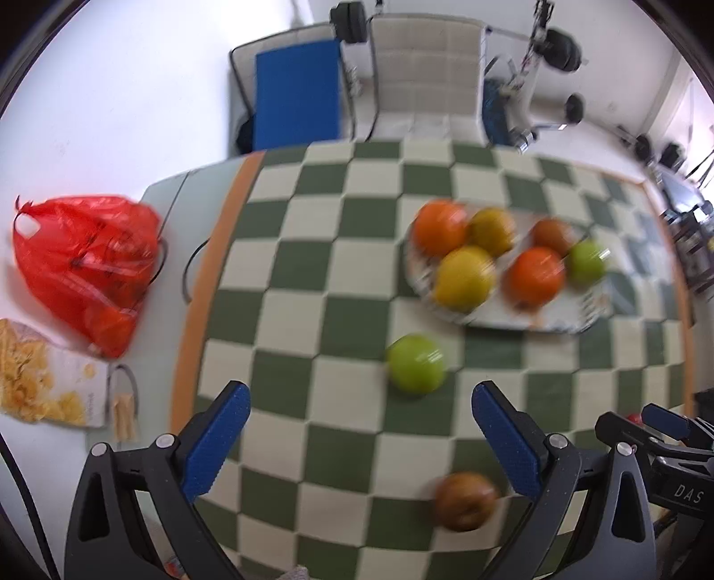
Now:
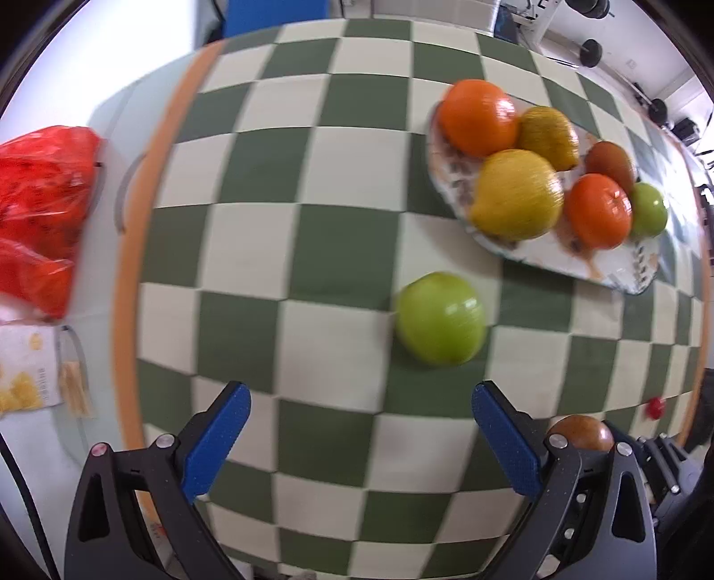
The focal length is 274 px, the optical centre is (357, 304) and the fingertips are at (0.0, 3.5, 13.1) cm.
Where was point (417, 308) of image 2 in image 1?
[397, 357]
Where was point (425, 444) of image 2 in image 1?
[415, 457]
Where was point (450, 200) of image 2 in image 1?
[420, 288]
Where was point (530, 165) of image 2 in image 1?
[467, 260]
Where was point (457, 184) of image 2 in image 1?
[429, 275]
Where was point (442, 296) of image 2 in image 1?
[413, 349]
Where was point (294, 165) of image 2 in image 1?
[322, 268]
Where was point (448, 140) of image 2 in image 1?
[419, 248]
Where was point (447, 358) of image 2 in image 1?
[419, 391]
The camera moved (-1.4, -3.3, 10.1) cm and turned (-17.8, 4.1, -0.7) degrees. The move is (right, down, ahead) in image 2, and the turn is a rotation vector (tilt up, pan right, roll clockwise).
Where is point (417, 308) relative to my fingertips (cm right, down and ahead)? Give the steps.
Same point in image 1: (397, 357)
Lens distortion: small
Without the rotation = (397, 357) rotated by (17.8, -4.1, 0.7) degrees = (377, 271)
Parallax in x = 377 − 417 = -40 px
Pixels from centre = 377 − 357 = 20 px
Depth = (focal length × move right − pixels from centre × move ahead) / parallax = (274 × (-1.4) − 20 × 10.1) / (-40) = (-383.6 − 202) / (-40) = -585.6 / (-40) = 14.6 cm
Right of the camera = (x − centre x) × depth / focal length = (417 − 357) × 14.6 / 274 = 3.2 cm
Down from the camera = (y − centre y) × depth / focal length = (308 − 304) × 14.6 / 274 = 0.2 cm
From the fingertips = (right, down, depth) − fingertips = (3.2, 0.2, 14.6) − (0.0, 3.5, 13.1) = (3.2, -3.3, 1.5) cm
Would the fingertips close on that exact spot? no
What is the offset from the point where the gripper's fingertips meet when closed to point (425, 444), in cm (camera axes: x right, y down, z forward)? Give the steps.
Same point in image 1: (415, 457)
Lens distortion: too large to triangulate
Estimated depth ≈ 18.7 cm
Right of the camera ≈ 5.2 cm
Down from the camera ≈ 10.7 cm
From the fingertips = (right, down, depth) − fingertips = (5.2, 10.7, 18.7) − (0.0, 3.5, 13.1) = (5.2, 7.2, 5.6) cm
Would the fingertips close on that exact spot? no
